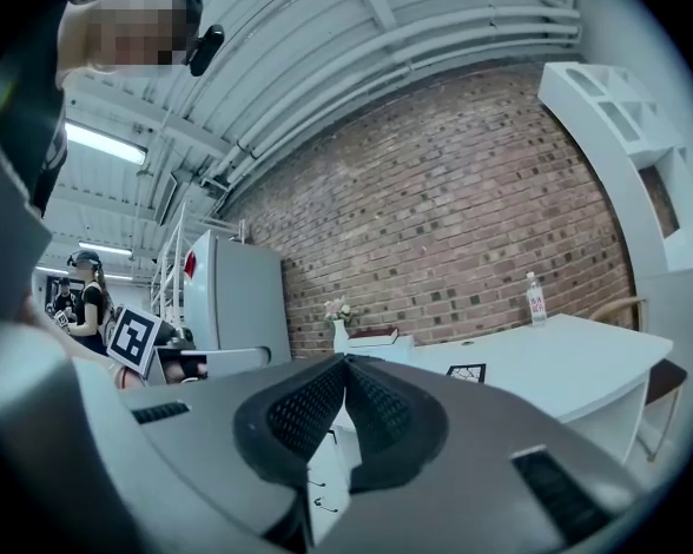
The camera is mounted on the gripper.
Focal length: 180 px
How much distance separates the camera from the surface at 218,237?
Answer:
872 millimetres
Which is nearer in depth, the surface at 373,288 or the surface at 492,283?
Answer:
the surface at 492,283
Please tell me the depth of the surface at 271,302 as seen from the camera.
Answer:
1144 millimetres
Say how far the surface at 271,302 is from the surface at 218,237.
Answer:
532 millimetres
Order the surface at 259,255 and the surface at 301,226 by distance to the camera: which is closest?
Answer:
the surface at 259,255
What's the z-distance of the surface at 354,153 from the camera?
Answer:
1109 millimetres
